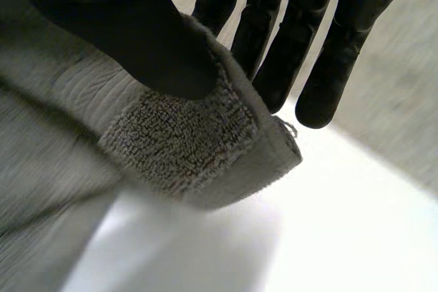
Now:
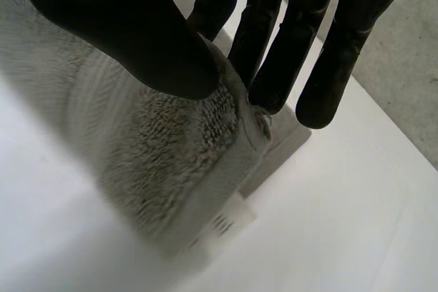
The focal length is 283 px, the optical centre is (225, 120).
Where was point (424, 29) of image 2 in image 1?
[374, 61]
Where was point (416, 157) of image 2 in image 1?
[408, 184]
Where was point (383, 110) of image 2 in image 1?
[360, 144]
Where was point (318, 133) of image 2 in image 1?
[312, 179]
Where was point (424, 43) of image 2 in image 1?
[377, 73]
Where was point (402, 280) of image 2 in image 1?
out of view
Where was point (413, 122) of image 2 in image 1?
[392, 149]
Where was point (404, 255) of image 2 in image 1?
out of view
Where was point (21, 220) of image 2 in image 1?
out of view
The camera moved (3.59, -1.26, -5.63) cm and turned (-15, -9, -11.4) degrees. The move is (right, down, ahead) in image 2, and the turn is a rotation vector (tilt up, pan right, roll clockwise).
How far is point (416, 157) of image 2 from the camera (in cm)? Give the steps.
Match in image 1: (408, 184)
Lens distortion: small
Corrected for the turn = (408, 184) rotated by (15, 9, 11.4) degrees = (457, 154)
Parallax in x = 457 - 416 = 41 px
Pixels from centre = 457 - 225 = 232 px
Depth = (focal length * move right - pixels from centre * move ahead) / parallax = (283 * 3.59 - 232 * (-5.63)) / 41 = (1015.97 - (-1306.16)) / 41 = 2322.13 / 41 = 56.6 cm
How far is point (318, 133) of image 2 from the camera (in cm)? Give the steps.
Match in image 1: (312, 179)
Lens distortion: small
Corrected for the turn = (312, 179) rotated by (15, 9, 11.4) degrees = (353, 127)
Parallax in x = 353 - 318 = 35 px
Pixels from centre = 353 - 225 = 128 px
Depth = (focal length * move right - pixels from centre * move ahead) / parallax = (283 * 3.59 - 128 * (-5.63)) / 35 = (1015.97 - (-720.64)) / 35 = 1736.61 / 35 = 49.6 cm
